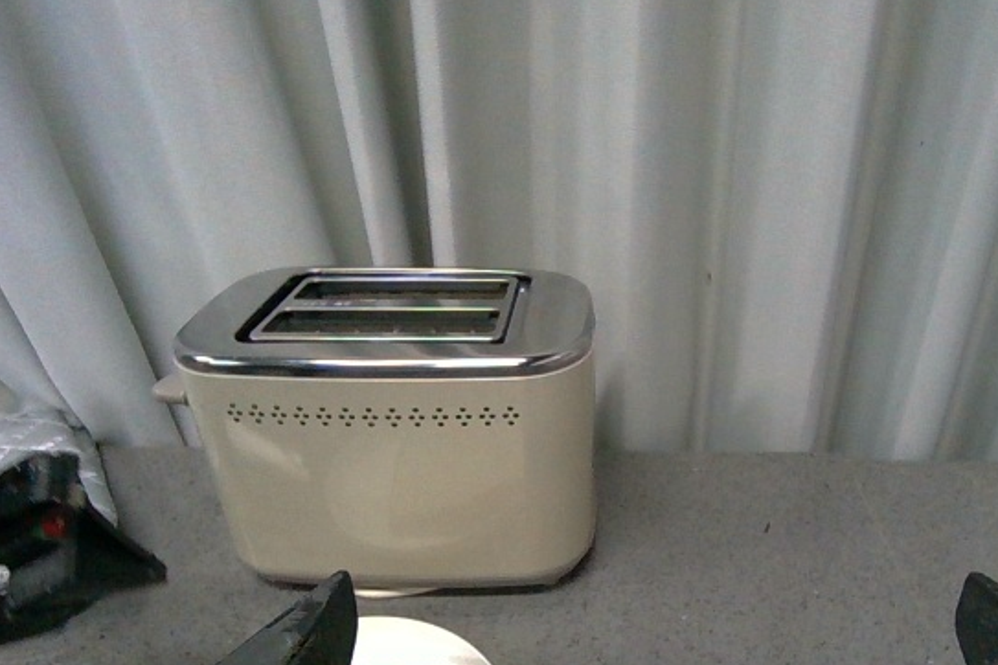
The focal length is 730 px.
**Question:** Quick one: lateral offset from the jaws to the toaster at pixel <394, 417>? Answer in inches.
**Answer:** 4.6 inches to the left

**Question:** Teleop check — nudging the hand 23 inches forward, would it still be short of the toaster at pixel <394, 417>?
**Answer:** Nope

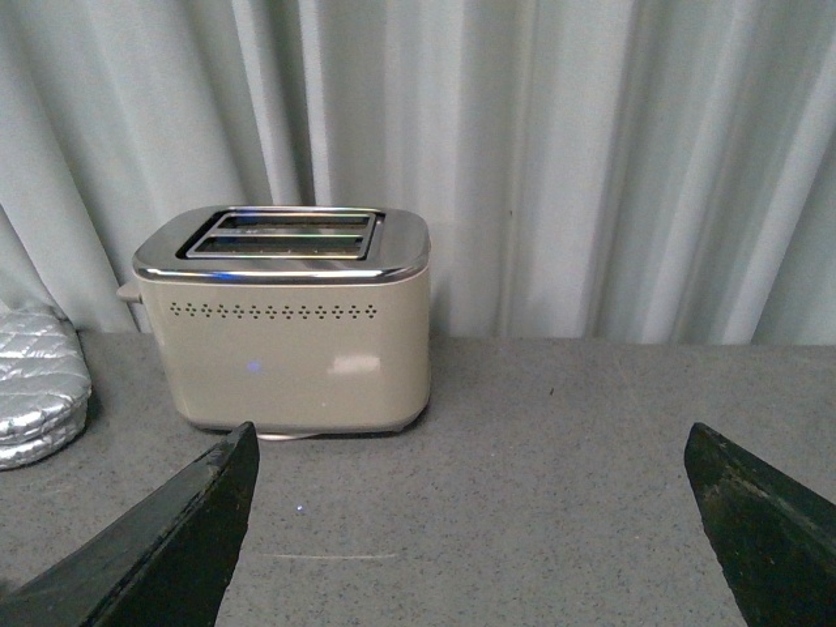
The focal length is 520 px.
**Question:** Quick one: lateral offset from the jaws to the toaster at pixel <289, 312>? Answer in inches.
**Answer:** 4.4 inches to the left

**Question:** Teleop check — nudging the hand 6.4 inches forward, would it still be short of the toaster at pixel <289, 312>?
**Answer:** Yep

